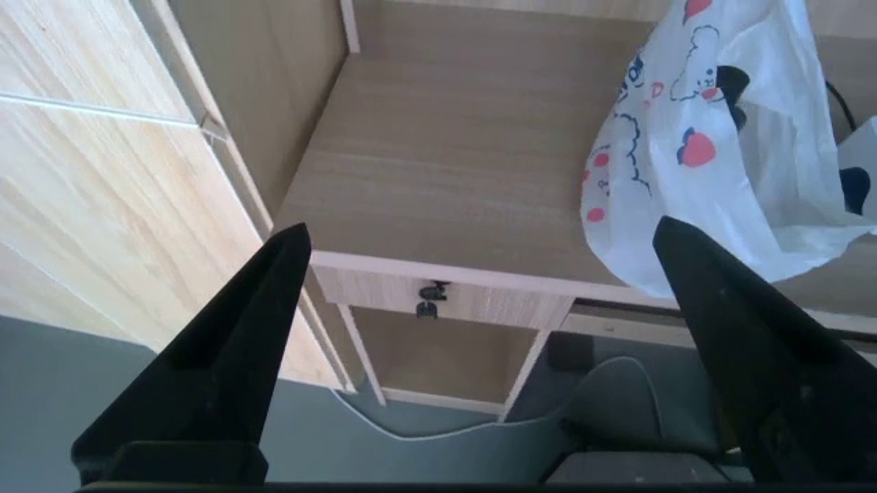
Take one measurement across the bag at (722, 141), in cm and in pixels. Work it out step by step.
Real size: about 25.2 cm
Edge pixels: (582, 189), (827, 106)
Apparent size = sqrt((827 - 582)^2 + (189 - 106)^2) = 259 px
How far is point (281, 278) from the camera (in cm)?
10.8
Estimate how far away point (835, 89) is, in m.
0.602
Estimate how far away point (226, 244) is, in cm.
55.0
